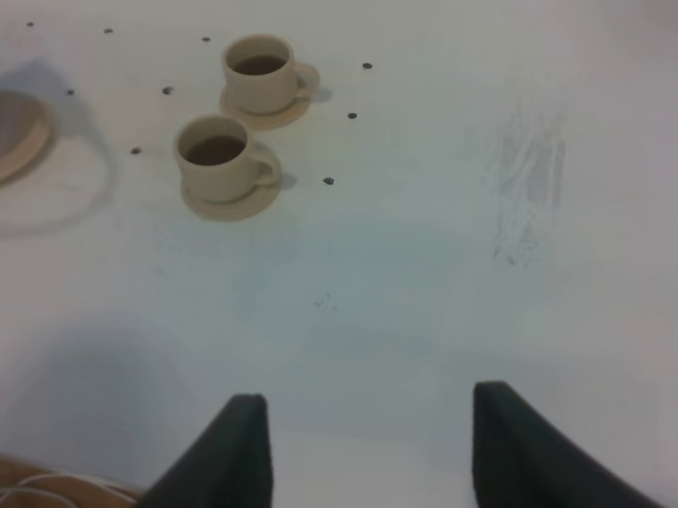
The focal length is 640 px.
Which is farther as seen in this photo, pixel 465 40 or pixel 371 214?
pixel 465 40

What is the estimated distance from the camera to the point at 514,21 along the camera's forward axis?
586 mm

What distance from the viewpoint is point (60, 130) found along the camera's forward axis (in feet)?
1.738

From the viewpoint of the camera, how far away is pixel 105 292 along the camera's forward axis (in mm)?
432

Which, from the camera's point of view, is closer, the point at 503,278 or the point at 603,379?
the point at 603,379

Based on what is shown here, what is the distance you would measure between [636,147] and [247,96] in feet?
0.980

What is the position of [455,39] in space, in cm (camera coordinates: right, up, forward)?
(10.5, 19.6, 57.5)

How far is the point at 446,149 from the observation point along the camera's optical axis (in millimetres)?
495

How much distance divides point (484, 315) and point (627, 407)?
11.89 inches

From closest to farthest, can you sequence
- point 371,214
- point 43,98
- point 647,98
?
point 371,214 < point 647,98 < point 43,98

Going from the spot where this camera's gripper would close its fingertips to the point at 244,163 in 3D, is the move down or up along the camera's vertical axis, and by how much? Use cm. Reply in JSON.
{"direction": "up", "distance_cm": 9.6}

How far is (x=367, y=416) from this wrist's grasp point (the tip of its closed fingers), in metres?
0.257

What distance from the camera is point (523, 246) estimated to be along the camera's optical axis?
43.6 centimetres

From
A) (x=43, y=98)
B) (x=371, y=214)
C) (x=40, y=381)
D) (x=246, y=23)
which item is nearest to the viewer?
(x=40, y=381)

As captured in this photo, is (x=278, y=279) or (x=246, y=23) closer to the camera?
(x=278, y=279)

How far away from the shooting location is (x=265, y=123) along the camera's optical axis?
1.693ft

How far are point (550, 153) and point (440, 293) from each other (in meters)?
0.155

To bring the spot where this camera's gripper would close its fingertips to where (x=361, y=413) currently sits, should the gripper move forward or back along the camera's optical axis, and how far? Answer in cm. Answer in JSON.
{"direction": "forward", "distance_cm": 25.1}

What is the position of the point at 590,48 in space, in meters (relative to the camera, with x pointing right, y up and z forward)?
(0.218, 0.182, 0.557)

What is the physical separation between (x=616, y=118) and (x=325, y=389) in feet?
1.046

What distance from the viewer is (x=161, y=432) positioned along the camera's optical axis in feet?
1.219

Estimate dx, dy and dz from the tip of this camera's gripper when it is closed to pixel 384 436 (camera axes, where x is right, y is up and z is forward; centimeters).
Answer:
(2.1, -7.0, 24.2)

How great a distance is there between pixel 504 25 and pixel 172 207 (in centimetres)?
34.2

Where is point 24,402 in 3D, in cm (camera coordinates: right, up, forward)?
(-18.8, -8.7, 38.9)

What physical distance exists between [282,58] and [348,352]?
0.253 metres

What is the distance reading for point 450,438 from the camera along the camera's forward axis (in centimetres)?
35.9

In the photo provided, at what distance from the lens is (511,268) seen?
1.397 feet
